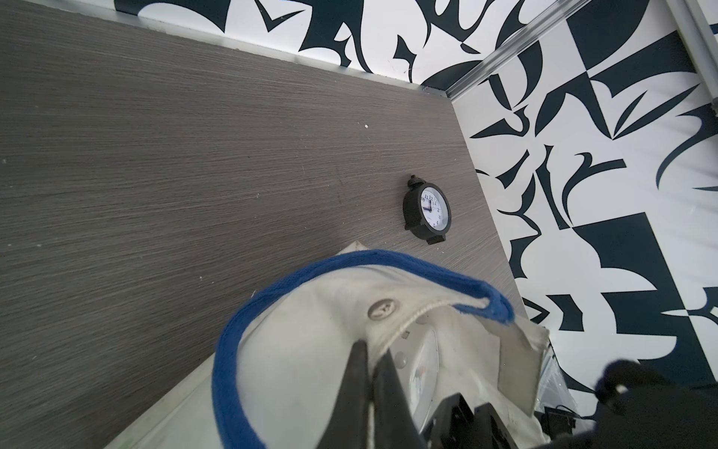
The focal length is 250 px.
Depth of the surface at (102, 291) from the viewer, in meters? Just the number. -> 0.227
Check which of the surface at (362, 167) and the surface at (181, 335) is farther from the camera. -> surface at (362, 167)
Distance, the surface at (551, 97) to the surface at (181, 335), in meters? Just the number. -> 0.859
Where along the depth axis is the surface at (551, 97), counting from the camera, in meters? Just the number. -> 0.639
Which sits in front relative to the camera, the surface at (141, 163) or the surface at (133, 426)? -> surface at (133, 426)
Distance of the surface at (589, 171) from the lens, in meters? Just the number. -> 0.608
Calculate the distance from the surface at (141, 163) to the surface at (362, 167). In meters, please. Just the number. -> 0.309
